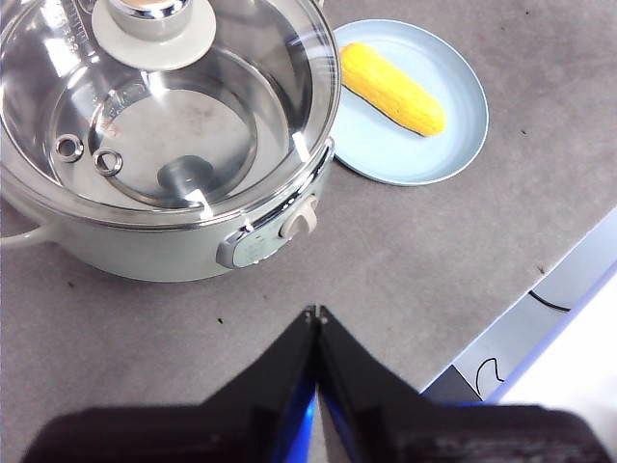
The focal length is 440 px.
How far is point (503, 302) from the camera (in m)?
0.417
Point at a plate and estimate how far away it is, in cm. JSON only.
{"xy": [384, 151], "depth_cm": 44.2}
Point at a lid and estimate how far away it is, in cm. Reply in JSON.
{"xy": [117, 144], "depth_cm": 36.1}
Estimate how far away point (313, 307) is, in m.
0.357
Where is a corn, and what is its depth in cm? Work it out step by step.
Pixel: (369, 74)
Edge pixels: (378, 108), (404, 74)
Size in the image = √((404 - 378)² + (108 - 74)²) = 43 px
Actual size ≈ 4.4 cm
Depth = focal length × actual size / size in the image = 440 × 4.4 / 43 = 45.0 cm
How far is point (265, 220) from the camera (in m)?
0.282
